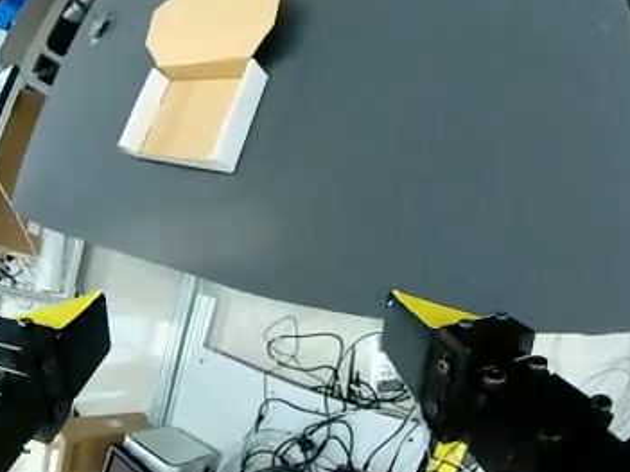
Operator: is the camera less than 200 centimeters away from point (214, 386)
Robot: Yes.
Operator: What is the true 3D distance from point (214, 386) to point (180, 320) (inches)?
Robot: Around 11.7 inches.
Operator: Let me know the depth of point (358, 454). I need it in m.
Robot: Around 0.919 meters.
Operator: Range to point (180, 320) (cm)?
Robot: Around 129.8 centimeters.
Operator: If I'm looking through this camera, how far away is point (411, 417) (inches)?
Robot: Around 36.0 inches.
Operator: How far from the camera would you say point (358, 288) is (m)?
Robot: Around 0.360 meters.
